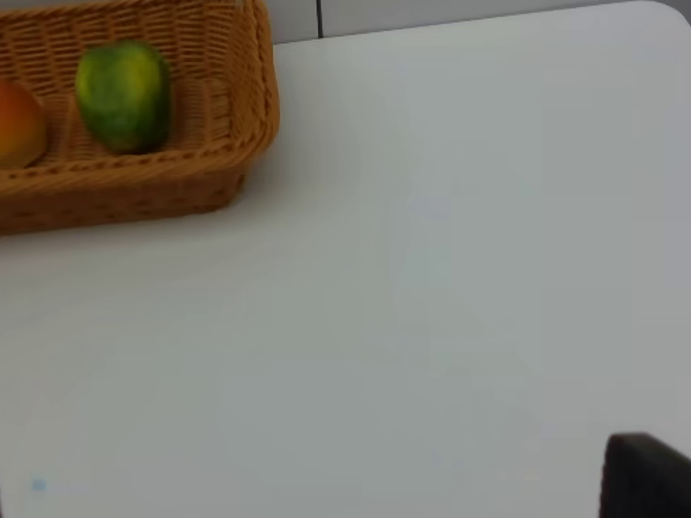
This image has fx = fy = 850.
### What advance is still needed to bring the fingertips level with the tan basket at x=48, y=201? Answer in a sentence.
Moving straight along its axis, the tool tip reaches the level of the tan basket at x=48, y=201 after 39.3 centimetres.

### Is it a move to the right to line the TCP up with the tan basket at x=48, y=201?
No.

